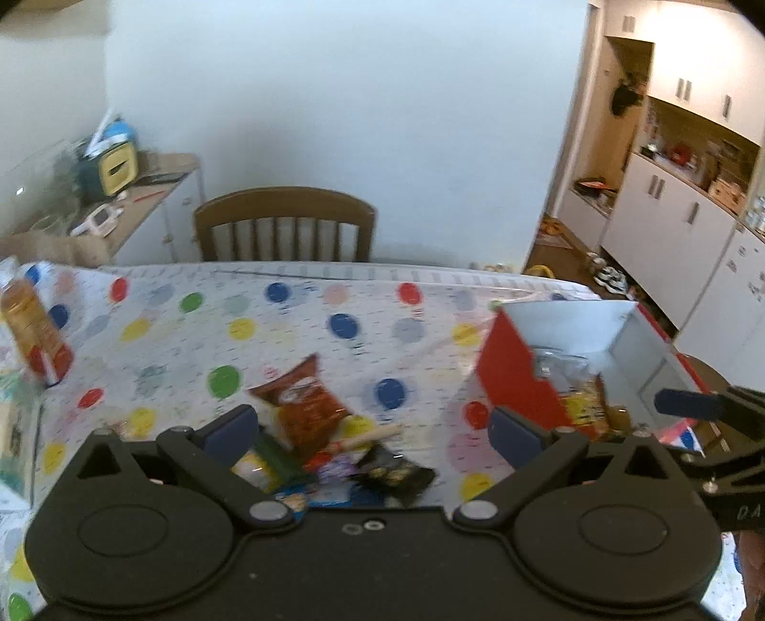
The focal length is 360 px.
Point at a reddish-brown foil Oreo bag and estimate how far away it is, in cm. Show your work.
Position in the image: (311, 412)
Endpoints: (284, 374), (324, 447)
Apparent span = √((324 - 284)² + (447 - 374)²) = 83 px
Real span ≈ 8.3 cm
Distance = focal length × real span / apparent span = 360 × 8.3 / 83 = 36.0 cm
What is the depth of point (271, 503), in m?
0.06
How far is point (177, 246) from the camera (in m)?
0.87
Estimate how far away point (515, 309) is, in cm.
39.4
